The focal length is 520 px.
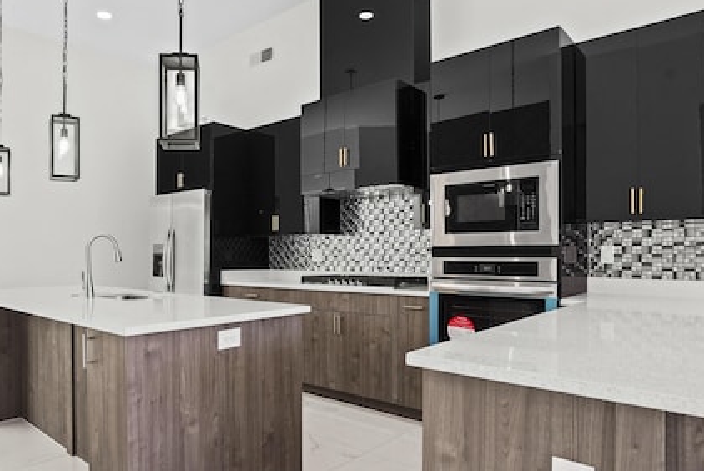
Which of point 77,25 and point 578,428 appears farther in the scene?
point 77,25

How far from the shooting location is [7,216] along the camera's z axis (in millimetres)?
5035

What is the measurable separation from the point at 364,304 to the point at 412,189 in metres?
0.97

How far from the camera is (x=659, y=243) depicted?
3.27 m

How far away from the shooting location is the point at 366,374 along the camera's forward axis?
3.76 m

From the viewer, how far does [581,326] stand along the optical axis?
183 cm

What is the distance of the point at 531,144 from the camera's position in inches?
124

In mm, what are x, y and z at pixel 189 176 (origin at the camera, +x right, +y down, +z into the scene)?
(-1777, -642, 5439)

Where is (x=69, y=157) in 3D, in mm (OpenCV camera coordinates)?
(-1676, -461, 2873)

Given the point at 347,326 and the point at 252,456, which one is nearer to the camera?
the point at 252,456

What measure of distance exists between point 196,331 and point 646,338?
5.10 ft

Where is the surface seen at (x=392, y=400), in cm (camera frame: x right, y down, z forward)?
(27, 115, 362)

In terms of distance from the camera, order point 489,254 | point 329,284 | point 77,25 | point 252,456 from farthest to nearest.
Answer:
point 77,25 > point 329,284 > point 489,254 > point 252,456

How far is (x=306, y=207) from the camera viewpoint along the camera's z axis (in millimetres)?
4730

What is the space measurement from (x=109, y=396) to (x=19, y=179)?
4.39 meters

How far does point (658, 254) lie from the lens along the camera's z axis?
3.27 meters

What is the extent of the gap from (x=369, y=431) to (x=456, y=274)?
1.17 m

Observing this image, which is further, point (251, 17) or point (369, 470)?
point (251, 17)

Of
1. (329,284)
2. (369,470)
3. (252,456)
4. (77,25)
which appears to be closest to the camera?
(252,456)

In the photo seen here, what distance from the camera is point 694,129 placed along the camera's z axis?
2966 mm

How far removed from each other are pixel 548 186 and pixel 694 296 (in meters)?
0.99

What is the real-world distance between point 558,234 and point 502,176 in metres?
0.47

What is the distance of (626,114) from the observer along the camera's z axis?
3.11 metres
